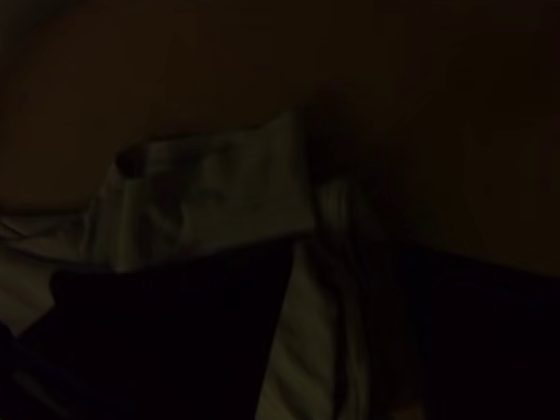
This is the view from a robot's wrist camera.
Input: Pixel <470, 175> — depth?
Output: 16.9 cm
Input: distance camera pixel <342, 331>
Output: 11.2 cm
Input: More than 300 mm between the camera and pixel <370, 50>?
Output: No
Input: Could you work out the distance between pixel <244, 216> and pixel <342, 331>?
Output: 8.7 cm
